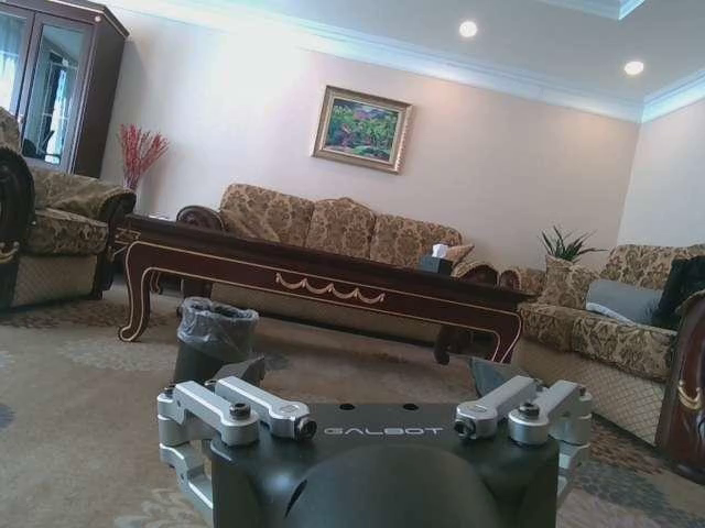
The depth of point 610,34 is 3178 millimeters.
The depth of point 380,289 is 1802 millimeters.
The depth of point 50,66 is 3399 millimeters.
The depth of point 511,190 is 3987 millimeters.
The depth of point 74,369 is 1330 millimeters.
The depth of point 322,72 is 3852 millimeters.
